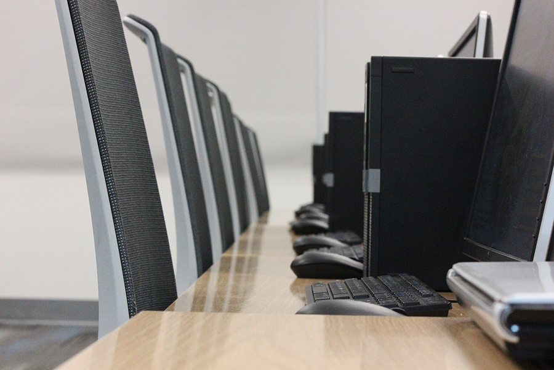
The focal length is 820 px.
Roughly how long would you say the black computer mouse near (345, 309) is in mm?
112 millimeters.
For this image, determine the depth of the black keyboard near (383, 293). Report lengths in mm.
993 millimeters.
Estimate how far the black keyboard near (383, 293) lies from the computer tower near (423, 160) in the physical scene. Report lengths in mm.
244 millimeters.
